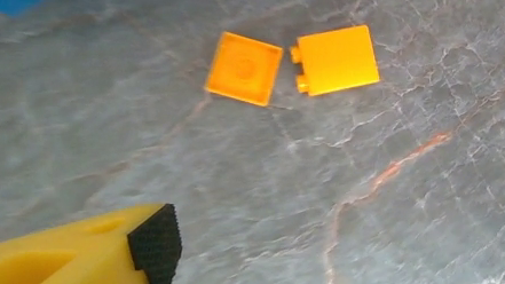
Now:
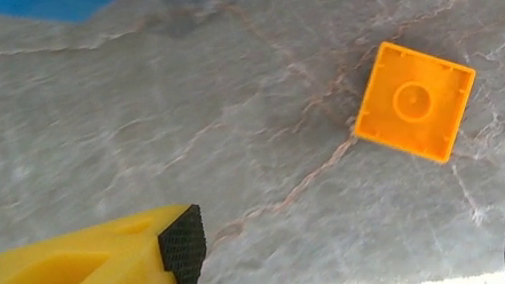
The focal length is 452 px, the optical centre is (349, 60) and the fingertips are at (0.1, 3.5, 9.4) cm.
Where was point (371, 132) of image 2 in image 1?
[217, 88]
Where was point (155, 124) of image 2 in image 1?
[62, 95]
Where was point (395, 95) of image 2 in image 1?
[233, 65]
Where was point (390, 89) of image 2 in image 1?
[230, 61]
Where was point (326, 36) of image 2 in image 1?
[190, 32]
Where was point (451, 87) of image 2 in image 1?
[268, 59]
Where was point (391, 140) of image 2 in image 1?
[229, 93]
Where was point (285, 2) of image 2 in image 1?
[161, 11]
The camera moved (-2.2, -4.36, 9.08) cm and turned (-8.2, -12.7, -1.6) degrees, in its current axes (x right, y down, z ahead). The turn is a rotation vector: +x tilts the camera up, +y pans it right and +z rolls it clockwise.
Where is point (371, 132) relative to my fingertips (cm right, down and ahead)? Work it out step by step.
In image 1: (217, 88)
Lens distortion: small
Without the rotation = (217, 88) rotated by (8.2, 12.7, 1.6) degrees = (321, 21)
Shift in y = 21 - 132 = -111 px
Pixels from centre = 21 - 60 = -39 px
Depth = (focal length * move down - pixels from centre * move ahead) / shift = (452 * (-4.36) - (-39) * 9.08) / (-111) = (-1970.72 - (-354.12)) / (-111) = -1616.6 / (-111) = 14.6 cm
Right of the camera = (x - centre x) * depth / focal length = (371 - 349) * 14.6 / 452 = 0.7 cm
Down from the camera = (y - centre y) * depth / focal length = (132 - 60) * 14.6 / 452 = 2.3 cm
Offset = (right, down, depth) - fingertips = (0.7, 2.3, 14.6) - (0.1, 3.5, 9.4) = (0.6, -1.2, 5.2) cm
Between the fingers? no
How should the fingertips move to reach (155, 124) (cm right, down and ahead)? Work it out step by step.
In image 1: (62, 95)
Lens distortion: small
Without the rotation = (62, 95) rotated by (8.2, 12.7, 1.6) degrees = (187, 24)
Shift in y = 24 - 124 = -100 px
Pixels from centre = 24 - 60 = -36 px
Depth = (focal length * move down - pixels from centre * move ahead) / shift = (452 * (-4.36) - (-36) * 9.08) / (-100) = (-1970.72 - (-326.88)) / (-100) = -1643.84 / (-100) = 16.4 cm
Right of the camera = (x - centre x) * depth / focal length = (155 - 349) * 16.4 / 452 = -7.0 cm
Down from the camera = (y - centre y) * depth / focal length = (124 - 60) * 16.4 / 452 = 2.3 cm
Offset = (right, down, depth) - fingertips = (-7.0, 2.3, 16.4) - (0.1, 3.5, 9.4) = (-7.1, -1.2, 7.0) cm
Between the fingers? no
